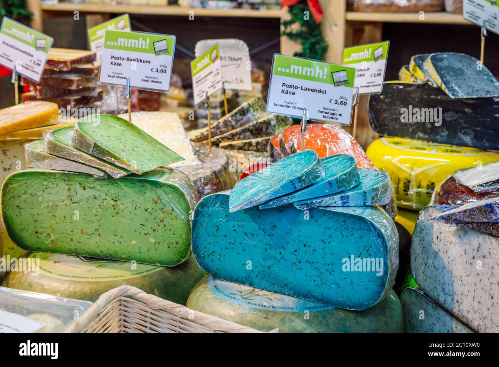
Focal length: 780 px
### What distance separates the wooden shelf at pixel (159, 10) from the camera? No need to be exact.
About 172 cm.

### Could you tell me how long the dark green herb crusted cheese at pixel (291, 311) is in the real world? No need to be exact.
About 24 cm.

